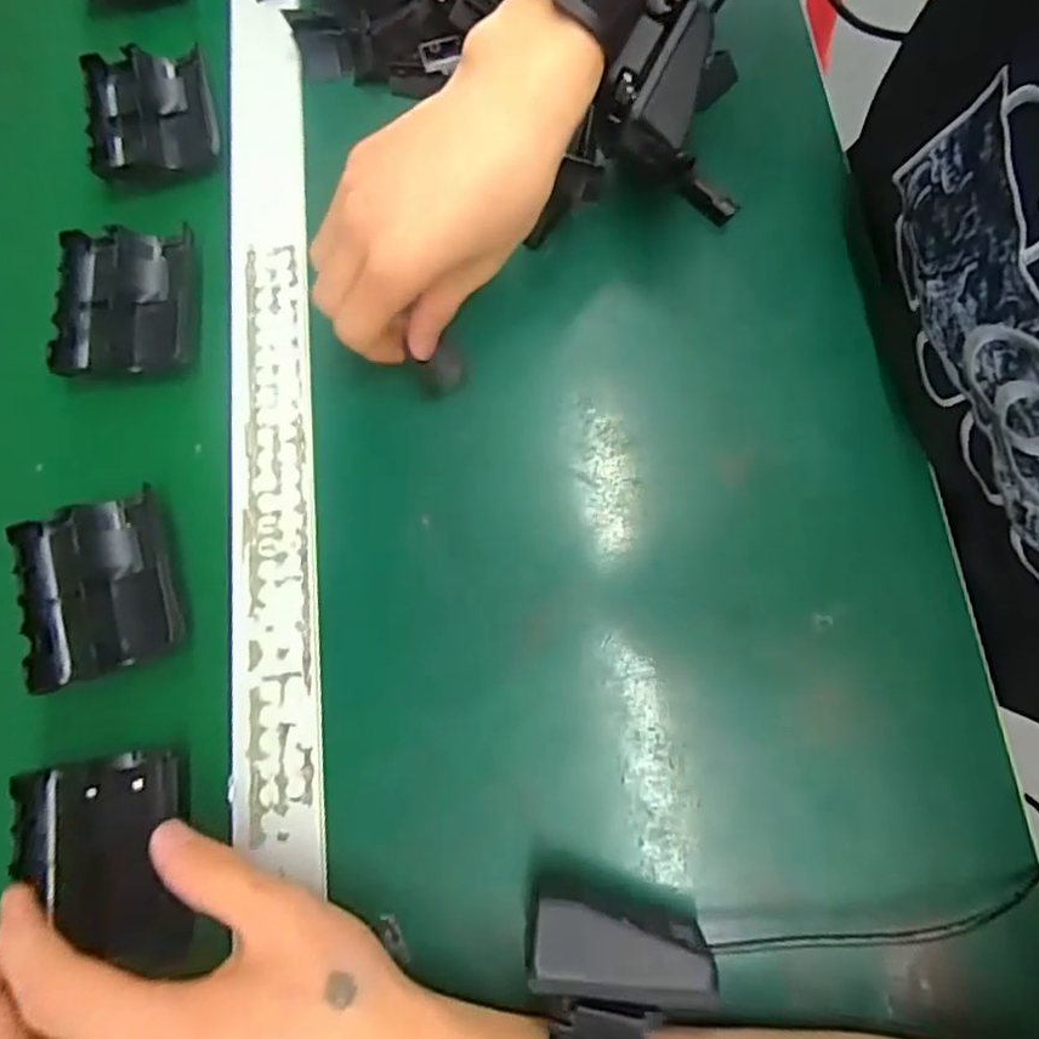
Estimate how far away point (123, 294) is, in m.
0.356
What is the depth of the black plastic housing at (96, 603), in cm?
32.8
